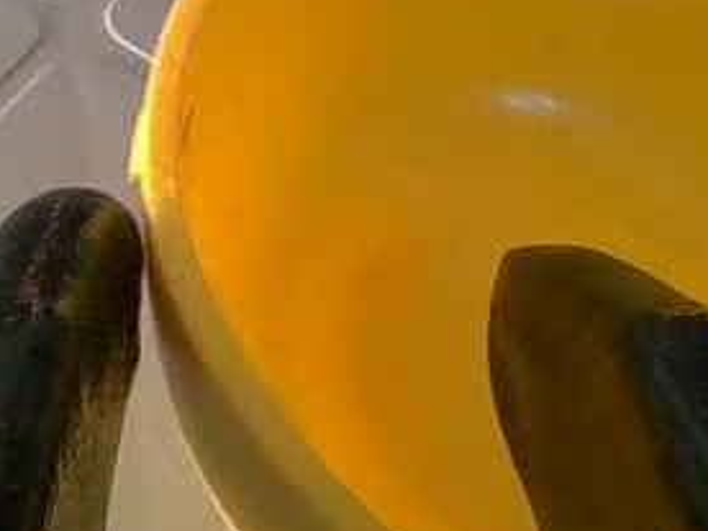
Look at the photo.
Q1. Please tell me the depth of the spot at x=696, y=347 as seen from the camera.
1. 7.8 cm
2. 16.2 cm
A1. 1

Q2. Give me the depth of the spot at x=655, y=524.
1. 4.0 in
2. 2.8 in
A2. 2

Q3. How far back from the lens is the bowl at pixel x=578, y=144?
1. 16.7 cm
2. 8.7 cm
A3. 1

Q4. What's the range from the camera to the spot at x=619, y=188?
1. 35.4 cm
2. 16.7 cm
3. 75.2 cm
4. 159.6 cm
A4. 2

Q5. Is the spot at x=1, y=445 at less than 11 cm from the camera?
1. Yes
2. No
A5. 1

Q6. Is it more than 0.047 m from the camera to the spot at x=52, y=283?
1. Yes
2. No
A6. 1

